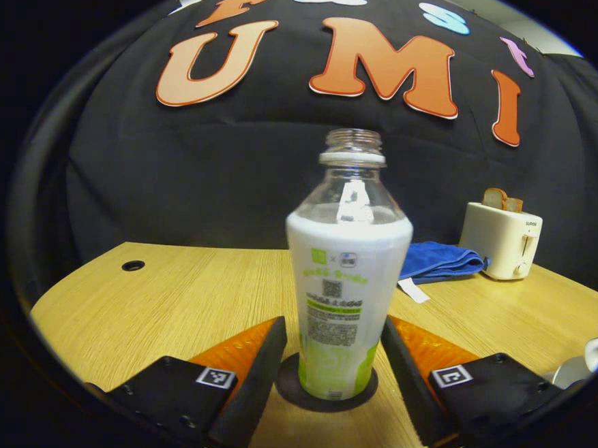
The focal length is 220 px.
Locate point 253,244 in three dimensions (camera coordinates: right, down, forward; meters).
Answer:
(-0.096, 0.050, 0.455)

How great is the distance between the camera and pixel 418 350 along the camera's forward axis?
0.268 feet

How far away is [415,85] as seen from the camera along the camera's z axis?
1.046ft

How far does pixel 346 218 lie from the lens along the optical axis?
78 mm

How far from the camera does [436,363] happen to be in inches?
2.59

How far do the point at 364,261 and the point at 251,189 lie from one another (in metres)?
0.366

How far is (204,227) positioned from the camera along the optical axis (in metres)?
0.438

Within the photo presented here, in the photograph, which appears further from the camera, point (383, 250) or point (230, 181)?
point (230, 181)

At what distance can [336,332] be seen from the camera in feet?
0.298

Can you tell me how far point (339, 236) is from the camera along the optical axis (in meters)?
0.076

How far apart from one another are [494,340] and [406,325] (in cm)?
16.1

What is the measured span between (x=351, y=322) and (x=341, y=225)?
0.172ft

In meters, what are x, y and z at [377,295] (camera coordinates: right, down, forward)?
(0.033, 0.035, 0.085)

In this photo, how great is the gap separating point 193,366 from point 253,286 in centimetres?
23.0

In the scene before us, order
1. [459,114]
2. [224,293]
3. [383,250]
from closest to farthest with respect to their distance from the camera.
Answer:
[383,250], [224,293], [459,114]

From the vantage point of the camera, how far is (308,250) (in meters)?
0.084

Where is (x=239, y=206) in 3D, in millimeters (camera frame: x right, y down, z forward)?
(-119, -39, 423)

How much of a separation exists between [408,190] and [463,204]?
0.572 ft

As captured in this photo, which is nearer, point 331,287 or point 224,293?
point 331,287

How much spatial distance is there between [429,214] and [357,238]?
45.1cm

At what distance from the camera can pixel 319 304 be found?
9.0 centimetres

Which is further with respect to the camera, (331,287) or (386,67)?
(386,67)

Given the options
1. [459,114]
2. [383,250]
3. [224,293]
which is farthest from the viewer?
[459,114]
